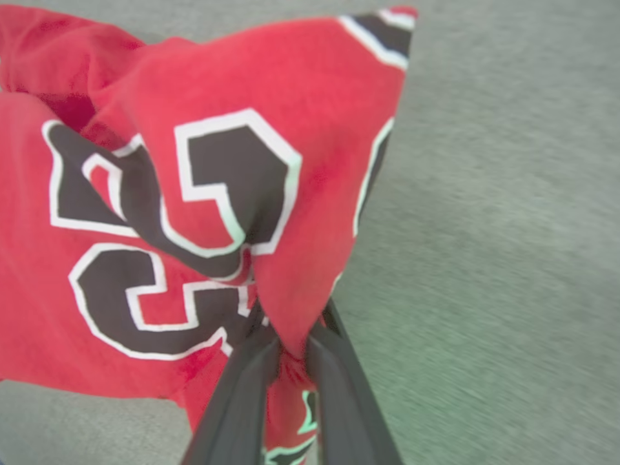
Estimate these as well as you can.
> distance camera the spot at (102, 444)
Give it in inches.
6.2
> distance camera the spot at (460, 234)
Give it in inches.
5.0
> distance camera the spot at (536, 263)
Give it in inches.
4.9
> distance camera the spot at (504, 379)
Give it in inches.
4.9
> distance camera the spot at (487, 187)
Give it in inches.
5.0
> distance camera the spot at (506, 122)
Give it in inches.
5.0
